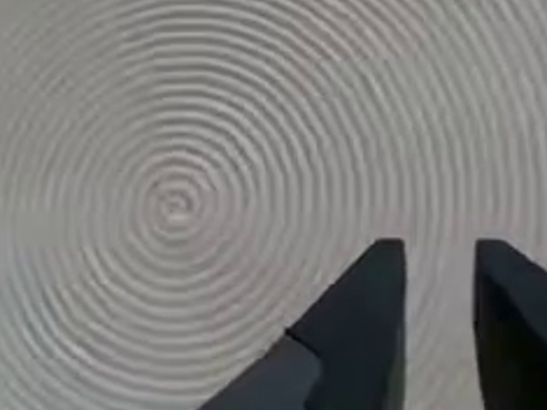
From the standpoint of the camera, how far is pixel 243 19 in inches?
12.49

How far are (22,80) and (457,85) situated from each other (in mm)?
188

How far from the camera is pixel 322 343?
0.07 metres

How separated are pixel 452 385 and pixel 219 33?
0.558ft

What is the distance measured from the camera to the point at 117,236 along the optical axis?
32.4 cm

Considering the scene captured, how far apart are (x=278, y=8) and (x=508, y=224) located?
130 millimetres

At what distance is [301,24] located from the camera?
1.018ft

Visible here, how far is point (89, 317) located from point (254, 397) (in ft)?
0.89

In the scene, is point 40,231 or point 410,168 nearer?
point 410,168

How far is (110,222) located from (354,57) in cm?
12.2

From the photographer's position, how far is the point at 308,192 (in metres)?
0.30

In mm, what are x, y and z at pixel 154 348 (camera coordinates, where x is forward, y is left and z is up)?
(316, 46, -56)

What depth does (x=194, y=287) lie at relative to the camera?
31.4 cm

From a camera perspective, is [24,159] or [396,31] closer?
[396,31]

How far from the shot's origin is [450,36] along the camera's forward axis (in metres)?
0.29

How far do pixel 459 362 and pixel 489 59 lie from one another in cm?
11.8

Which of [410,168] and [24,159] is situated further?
[24,159]

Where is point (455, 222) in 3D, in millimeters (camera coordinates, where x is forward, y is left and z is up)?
(287, -70, -7)

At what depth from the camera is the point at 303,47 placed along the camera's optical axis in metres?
0.31

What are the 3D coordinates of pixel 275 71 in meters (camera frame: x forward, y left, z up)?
(0.312, -0.002, 0.055)

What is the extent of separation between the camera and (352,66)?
0.30m
